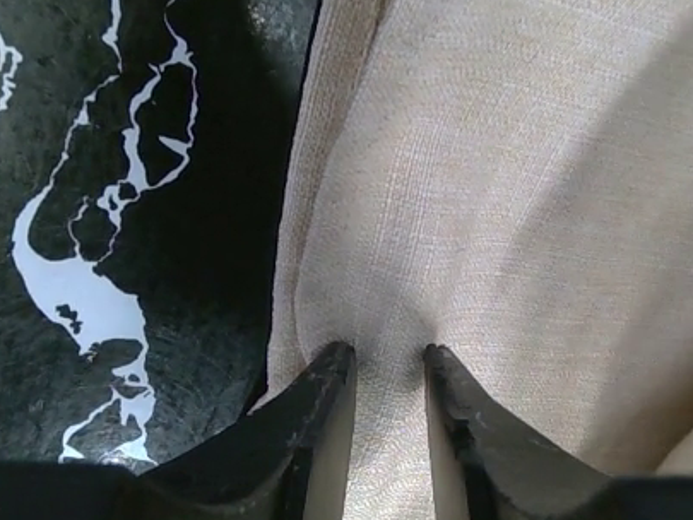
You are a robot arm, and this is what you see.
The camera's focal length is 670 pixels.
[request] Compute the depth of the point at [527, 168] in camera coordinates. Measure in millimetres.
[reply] About 142mm
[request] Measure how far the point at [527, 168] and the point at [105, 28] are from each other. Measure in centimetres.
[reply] About 8.6cm
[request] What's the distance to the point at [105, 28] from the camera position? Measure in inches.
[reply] About 4.3in
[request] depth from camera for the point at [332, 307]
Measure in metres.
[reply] About 0.142m
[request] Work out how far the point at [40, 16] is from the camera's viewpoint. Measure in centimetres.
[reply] About 10.6cm
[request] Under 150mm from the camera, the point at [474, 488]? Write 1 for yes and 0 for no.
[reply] 1
